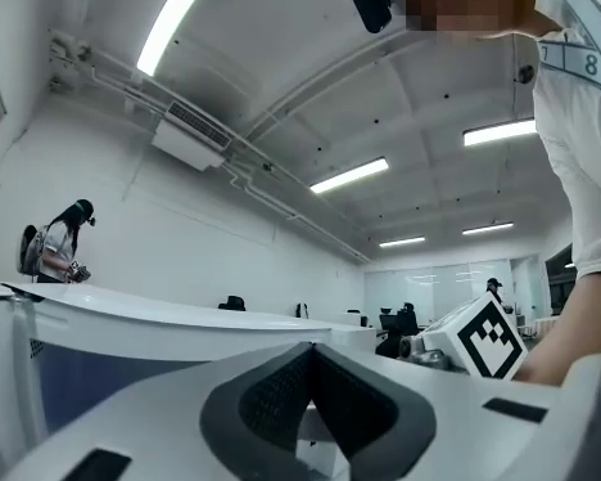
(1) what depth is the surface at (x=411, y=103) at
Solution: 2110 millimetres.
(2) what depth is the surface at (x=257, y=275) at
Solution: 3421 millimetres.
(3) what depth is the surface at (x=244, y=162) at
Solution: 2868 millimetres.
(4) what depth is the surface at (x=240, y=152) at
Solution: 2854 millimetres.
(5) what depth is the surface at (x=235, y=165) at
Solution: 2780 millimetres.
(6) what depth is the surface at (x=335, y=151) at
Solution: 3167 millimetres.
